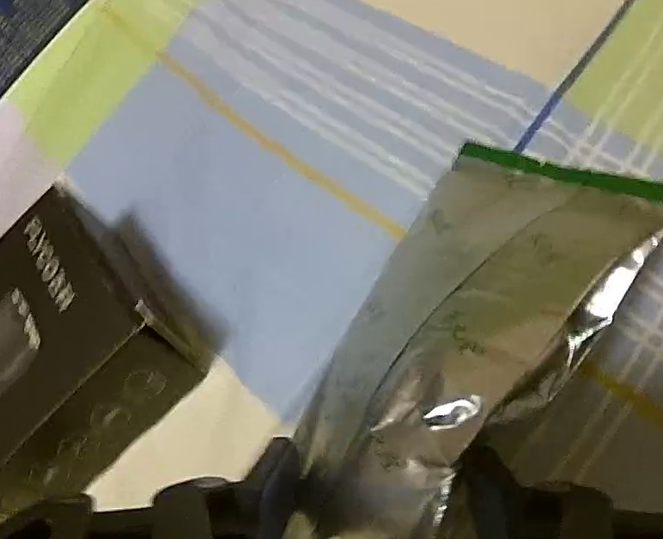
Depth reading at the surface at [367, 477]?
127 millimetres
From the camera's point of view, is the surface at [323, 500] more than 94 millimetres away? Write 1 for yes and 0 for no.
1
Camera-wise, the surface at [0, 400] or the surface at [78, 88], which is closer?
the surface at [0, 400]
